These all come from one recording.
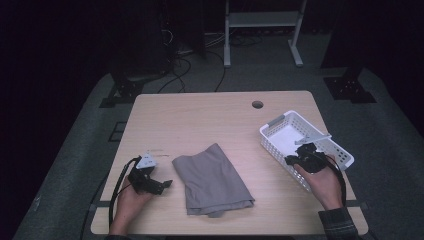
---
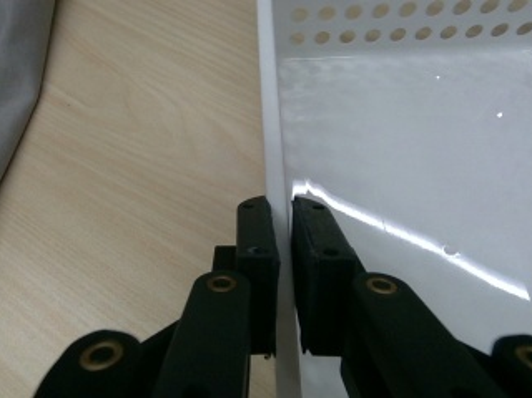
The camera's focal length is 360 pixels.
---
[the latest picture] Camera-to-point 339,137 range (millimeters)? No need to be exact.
194 mm
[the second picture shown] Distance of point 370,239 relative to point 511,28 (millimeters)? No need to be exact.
144 mm
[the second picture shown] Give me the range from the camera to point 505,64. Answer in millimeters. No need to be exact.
209 mm
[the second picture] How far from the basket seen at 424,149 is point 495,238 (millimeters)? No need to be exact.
53 mm
